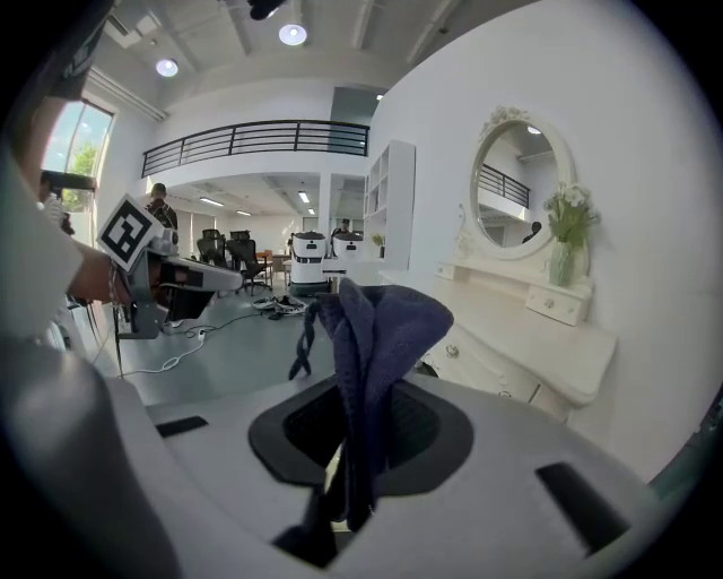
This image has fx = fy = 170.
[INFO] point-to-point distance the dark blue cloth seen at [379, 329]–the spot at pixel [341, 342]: 0.02 metres
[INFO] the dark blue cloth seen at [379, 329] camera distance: 0.09 metres
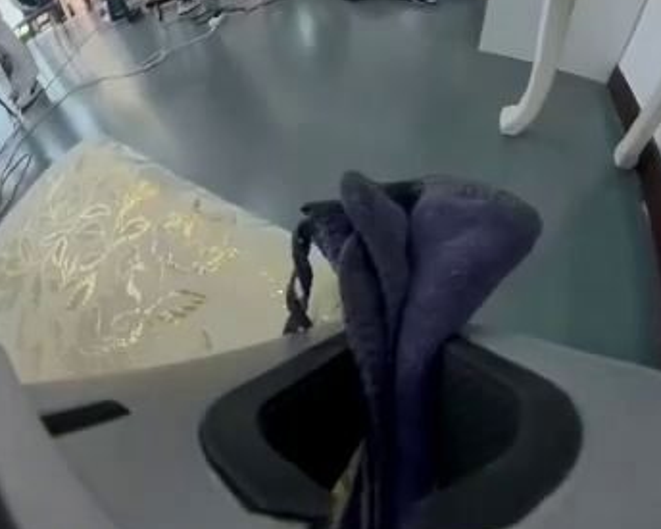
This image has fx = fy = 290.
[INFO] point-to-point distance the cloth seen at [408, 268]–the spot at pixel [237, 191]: 0.71 metres
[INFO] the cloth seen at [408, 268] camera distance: 0.09 metres
